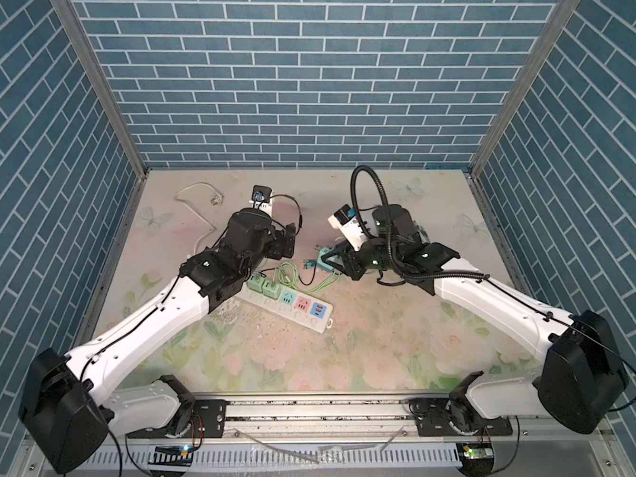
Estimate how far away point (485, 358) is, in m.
0.839
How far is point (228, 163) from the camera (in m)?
1.278
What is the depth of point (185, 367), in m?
0.827
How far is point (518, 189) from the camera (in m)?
1.049
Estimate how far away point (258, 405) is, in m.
0.785
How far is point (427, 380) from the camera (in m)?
0.809
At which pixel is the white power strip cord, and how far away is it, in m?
(219, 197), 1.137 m
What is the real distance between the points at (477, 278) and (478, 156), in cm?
82.3
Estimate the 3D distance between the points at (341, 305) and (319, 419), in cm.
26.5
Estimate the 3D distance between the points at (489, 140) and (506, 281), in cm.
46.7
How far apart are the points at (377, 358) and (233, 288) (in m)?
0.471
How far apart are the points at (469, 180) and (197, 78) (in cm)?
97.4
